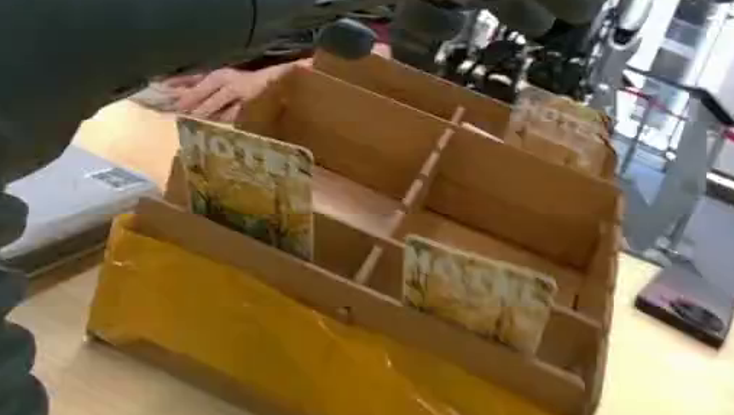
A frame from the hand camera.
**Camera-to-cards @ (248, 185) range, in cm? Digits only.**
23.9

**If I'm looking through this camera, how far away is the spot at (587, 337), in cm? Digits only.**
23.0

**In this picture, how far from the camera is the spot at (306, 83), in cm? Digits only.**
33.6

